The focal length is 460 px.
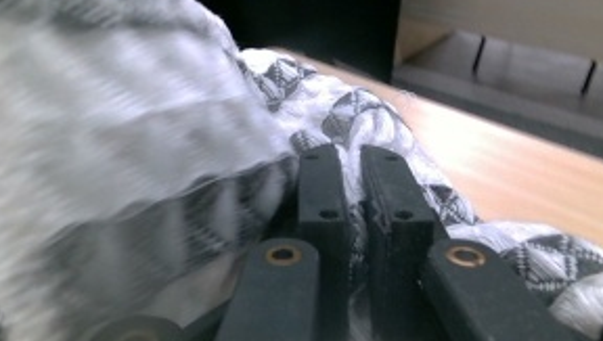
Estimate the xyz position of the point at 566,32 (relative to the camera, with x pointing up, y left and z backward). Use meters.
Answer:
(0.438, -0.838, -1.403)

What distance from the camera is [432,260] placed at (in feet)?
0.228

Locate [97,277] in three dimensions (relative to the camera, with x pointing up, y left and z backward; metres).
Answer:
(-0.017, 0.032, -0.073)

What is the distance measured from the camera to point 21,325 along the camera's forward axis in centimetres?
6.9

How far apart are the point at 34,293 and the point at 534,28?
66.43 inches

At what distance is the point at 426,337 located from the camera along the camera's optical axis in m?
0.077

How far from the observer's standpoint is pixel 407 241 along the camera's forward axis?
0.078m

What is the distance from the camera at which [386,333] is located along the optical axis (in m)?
0.083

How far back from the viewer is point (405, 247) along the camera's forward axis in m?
0.078

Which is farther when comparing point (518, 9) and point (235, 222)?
point (518, 9)

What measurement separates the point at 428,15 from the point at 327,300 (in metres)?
1.811

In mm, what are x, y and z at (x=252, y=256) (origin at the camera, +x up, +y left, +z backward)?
(-13, 7, -71)

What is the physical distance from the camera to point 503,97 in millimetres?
1670

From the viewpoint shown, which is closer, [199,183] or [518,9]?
[199,183]

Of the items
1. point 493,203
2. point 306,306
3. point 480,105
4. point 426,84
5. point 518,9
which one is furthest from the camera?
point 426,84

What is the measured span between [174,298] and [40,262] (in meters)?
0.023

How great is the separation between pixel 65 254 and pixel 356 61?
4.366ft

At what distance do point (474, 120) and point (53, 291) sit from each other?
453 mm

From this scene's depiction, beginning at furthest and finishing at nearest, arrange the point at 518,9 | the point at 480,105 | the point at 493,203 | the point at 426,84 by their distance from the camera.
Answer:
1. the point at 426,84
2. the point at 480,105
3. the point at 518,9
4. the point at 493,203

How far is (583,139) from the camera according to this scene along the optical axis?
141.9 centimetres

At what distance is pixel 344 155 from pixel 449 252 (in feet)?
0.152

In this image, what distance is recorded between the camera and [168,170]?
0.253 feet

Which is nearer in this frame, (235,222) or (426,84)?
(235,222)
